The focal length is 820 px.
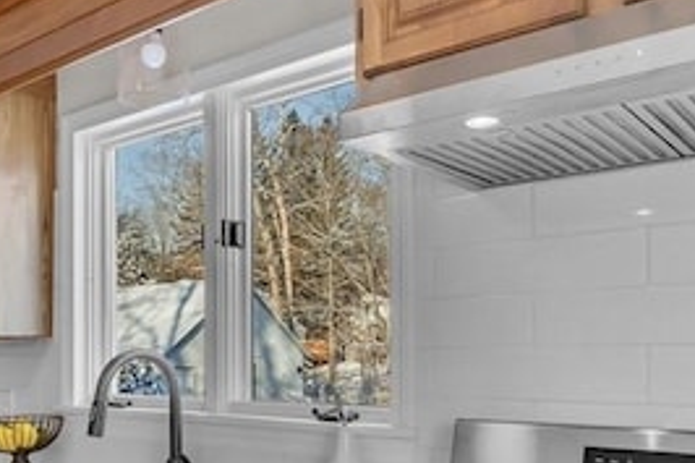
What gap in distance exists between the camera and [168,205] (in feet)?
8.12

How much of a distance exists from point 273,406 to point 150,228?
0.76 meters

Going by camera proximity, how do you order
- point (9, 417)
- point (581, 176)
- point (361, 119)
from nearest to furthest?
point (361, 119) → point (581, 176) → point (9, 417)

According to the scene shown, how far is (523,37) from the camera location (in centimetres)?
118

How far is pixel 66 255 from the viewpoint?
2590mm

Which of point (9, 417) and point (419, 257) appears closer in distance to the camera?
point (419, 257)

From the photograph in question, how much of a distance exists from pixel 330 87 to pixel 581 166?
2.67ft

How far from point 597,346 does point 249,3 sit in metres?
1.24

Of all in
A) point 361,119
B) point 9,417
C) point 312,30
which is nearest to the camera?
point 361,119

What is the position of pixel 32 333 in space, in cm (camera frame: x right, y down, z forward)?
(-101, 33, 255)

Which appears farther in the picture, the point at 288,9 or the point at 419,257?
the point at 288,9

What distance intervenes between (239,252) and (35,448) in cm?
88

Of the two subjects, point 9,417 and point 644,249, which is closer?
point 644,249

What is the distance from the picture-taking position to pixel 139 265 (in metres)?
2.52

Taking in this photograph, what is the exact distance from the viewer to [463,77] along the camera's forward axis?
46.0 inches

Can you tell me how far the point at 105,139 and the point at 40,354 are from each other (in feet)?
2.37

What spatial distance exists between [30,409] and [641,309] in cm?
199

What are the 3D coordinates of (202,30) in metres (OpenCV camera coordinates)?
(-0.39, -0.52, 2.26)

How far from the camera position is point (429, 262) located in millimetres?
1702

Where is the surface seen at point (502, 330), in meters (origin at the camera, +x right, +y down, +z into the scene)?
(0.30, 0.20, 1.58)

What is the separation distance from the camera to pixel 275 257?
2.16 meters

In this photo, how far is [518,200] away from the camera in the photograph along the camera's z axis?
5.25 ft

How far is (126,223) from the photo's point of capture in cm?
258
